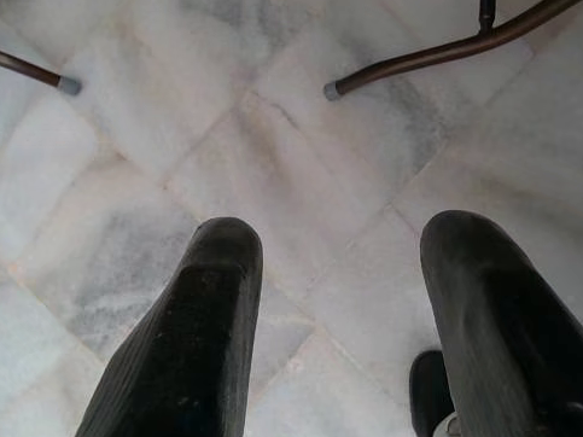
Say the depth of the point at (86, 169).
75.4 cm.
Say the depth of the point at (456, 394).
8.1 cm.
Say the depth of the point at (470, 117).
66.9 cm.
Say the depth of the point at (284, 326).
66.4 cm.
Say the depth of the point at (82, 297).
72.0 cm.
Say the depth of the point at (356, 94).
70.2 cm.
